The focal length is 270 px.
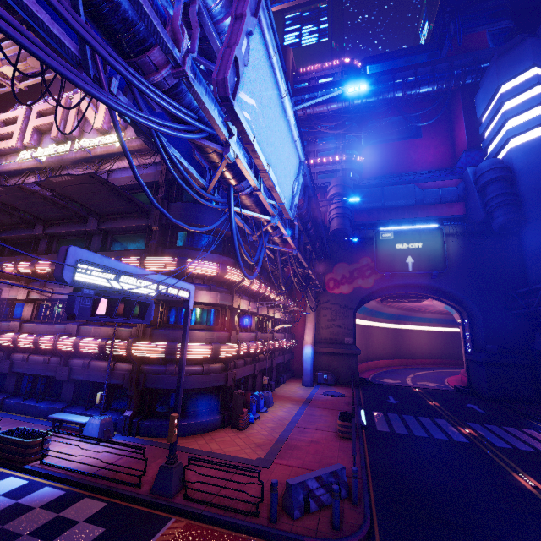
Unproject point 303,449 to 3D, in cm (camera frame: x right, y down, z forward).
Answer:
(159, 875, 1323)

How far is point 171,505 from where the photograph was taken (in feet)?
28.2

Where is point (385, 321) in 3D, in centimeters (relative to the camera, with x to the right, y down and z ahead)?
(2351, 1042, 5512)

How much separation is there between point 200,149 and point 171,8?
12.6 ft

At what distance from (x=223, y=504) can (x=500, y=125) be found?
151ft

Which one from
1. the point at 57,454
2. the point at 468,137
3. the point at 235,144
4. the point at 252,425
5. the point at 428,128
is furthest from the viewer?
the point at 428,128

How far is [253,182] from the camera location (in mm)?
9734

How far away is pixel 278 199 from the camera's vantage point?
10.5 metres

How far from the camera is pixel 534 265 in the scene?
2797 centimetres

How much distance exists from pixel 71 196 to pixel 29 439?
40.2 feet

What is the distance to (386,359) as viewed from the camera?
176 feet

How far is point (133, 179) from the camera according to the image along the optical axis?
59.4 feet

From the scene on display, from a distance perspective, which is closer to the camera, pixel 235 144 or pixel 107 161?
pixel 235 144

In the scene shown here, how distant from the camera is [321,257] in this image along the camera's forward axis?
2847 cm

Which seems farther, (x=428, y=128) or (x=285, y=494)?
(x=428, y=128)

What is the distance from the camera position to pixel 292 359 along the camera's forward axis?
3562 centimetres

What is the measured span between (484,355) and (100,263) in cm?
3514

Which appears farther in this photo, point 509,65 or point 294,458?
point 509,65

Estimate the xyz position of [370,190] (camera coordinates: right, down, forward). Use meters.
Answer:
(13.79, -11.00, 37.25)

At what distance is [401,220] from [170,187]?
30.1m

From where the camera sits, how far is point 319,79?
54.4 m

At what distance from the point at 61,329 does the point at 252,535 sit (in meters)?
16.1

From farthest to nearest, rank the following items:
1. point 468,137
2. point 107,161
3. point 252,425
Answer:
1. point 468,137
2. point 107,161
3. point 252,425
